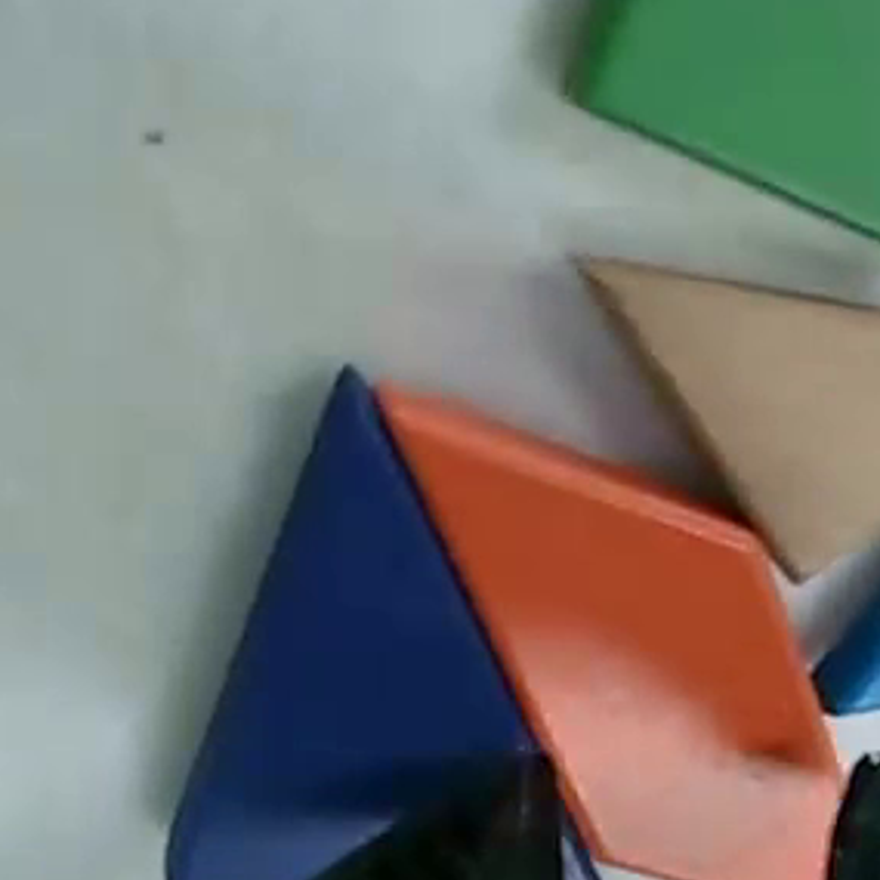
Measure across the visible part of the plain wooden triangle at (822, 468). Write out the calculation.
Physical size ~ 2.4 cm
Endpoints: (803, 580), (850, 306)
Apparent size = sqrt((850 - 803)**2 + (580 - 306)**2) = 278 px
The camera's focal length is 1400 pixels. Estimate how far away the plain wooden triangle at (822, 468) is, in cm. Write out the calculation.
Depth = focal length * physical size / apparent size = 1400 * 2.4 / 278 = 12.1 cm
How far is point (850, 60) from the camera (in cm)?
11.1
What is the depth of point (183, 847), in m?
0.125
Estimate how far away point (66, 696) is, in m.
0.126
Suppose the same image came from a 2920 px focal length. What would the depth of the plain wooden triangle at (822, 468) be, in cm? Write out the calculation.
Depth = focal length * physical size / apparent size = 2920 * 2.4 / 278 = 25.2 cm
